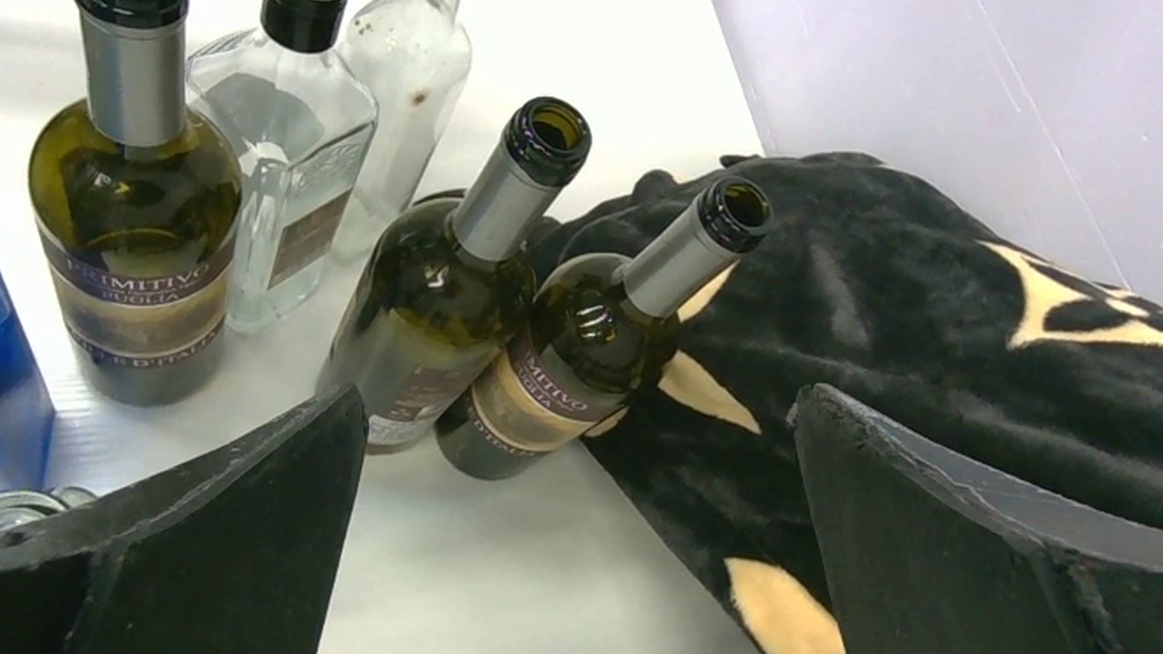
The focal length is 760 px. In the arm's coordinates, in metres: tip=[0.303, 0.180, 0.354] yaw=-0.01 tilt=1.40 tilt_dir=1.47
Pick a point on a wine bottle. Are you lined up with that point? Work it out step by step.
Wine bottle: pixel (443, 297)
Where the gripper would land if lowered vertically: (294, 605)
Offset right in the image ≈ 0.011 m
Offset up in the image ≈ 0.100 m
Image right, in the arm's axes = (cos(yaw), sin(yaw)) = (cos(-0.01), sin(-0.01)) = (1.000, -0.010)
Image up, in the arm's axes = (-sin(yaw), cos(yaw)) = (0.010, 1.000)
Move = offset right × image right + offset up × image up = 0.011 × (1.000, -0.010) + 0.100 × (0.010, 1.000) = (0.012, 0.100) m
New position = tip + move = (0.303, 0.180) + (0.012, 0.100) = (0.315, 0.280) m
Distance to move = √(0.012² + 0.100²) = 0.101 m
Lined up (within 0.02 m)? 0.101 ≥ 0.02, so no
